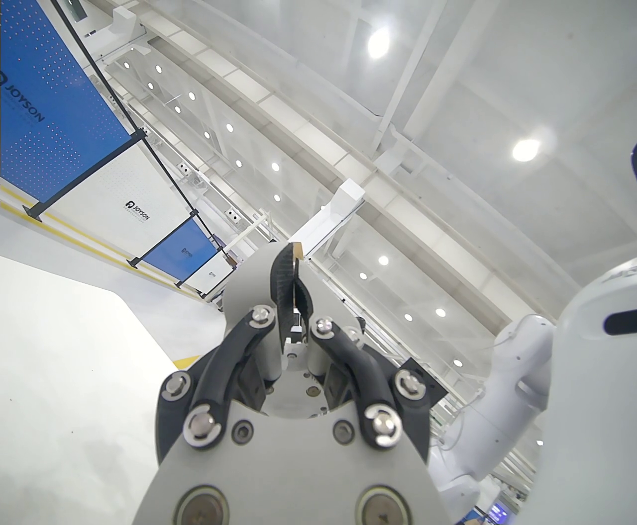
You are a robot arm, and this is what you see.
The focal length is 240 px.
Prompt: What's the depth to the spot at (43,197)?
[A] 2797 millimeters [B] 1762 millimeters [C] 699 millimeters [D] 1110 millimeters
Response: [B] 1762 millimeters

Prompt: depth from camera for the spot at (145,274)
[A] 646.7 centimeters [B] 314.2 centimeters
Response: [B] 314.2 centimeters

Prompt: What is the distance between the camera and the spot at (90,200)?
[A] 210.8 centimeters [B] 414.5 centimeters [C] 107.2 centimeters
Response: [A] 210.8 centimeters

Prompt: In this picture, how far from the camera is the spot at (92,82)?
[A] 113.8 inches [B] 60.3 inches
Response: [B] 60.3 inches

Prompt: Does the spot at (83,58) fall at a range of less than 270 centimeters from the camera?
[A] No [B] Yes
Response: [B] Yes

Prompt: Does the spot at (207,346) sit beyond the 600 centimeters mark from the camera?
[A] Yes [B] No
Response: [B] No

